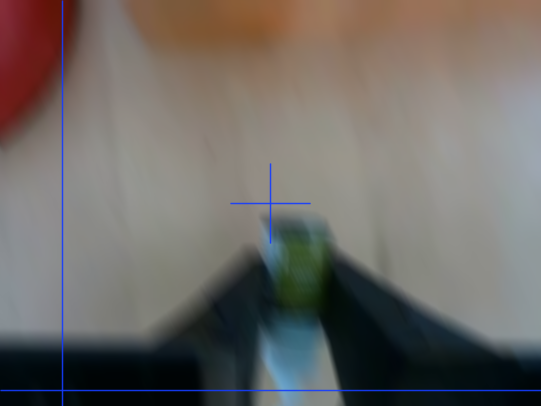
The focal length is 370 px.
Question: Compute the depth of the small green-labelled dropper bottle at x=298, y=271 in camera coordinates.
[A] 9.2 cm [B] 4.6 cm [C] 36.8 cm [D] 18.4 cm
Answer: [A]

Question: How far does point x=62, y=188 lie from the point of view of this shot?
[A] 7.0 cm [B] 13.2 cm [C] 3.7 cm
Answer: [B]

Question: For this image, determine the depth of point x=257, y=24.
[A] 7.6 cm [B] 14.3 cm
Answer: [B]

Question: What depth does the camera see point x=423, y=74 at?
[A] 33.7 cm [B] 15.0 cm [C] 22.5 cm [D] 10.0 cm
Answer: [B]

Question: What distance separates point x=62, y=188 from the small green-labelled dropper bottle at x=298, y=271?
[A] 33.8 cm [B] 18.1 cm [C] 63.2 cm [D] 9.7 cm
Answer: [D]

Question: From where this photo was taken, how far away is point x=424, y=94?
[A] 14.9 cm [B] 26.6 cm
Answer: [A]

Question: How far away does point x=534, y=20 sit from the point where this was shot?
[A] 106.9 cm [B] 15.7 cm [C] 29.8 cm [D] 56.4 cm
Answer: [B]

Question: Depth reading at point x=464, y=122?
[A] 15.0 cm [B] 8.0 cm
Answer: [A]

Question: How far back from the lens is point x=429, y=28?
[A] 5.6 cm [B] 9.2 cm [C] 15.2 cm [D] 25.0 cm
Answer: [C]

